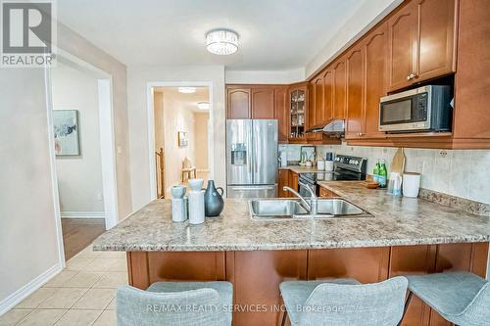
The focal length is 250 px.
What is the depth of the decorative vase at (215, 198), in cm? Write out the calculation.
Edges: (212, 180), (212, 217)
True size ≈ 22.2 cm
Size in the image = 217 - 180 = 37 px
Depth = focal length · true size / size in the image = 250 · 22.2 / 37 = 150.0 cm
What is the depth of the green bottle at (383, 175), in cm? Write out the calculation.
Edges: (383, 159), (383, 187)
True size ≈ 27.5 cm
Size in the image = 187 - 159 = 28 px
Depth = focal length · true size / size in the image = 250 · 27.5 / 28 = 245.5 cm
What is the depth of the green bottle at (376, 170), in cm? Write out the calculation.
Edges: (377, 158), (376, 181)
True size ≈ 22.7 cm
Size in the image = √((377 - 376)² + (181 - 158)²) = 23 px
Depth = focal length · true size / size in the image = 250 · 22.7 / 23 = 246.7 cm
